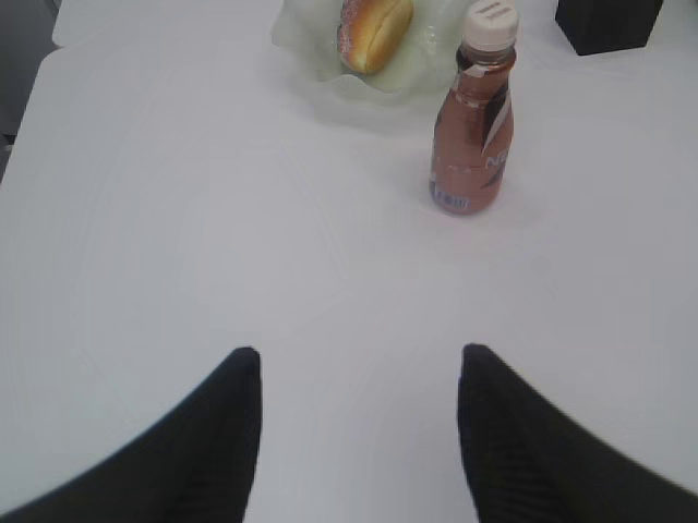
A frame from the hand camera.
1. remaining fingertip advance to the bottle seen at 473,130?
Roughly 263 mm.
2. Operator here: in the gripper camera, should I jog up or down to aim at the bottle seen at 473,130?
Up.
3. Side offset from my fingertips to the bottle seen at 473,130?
Right 79 mm.
